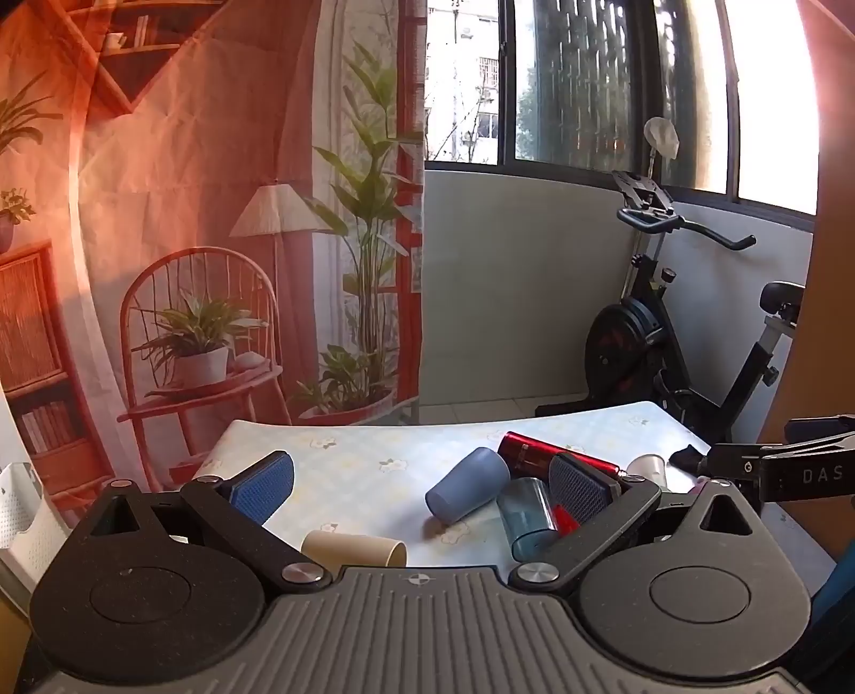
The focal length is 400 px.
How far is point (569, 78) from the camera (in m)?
1.41
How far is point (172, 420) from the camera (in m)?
0.84
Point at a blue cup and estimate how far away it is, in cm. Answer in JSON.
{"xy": [476, 480], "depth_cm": 50.0}
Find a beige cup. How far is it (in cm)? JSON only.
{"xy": [334, 550], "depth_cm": 37.9}
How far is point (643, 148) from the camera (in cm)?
149.4
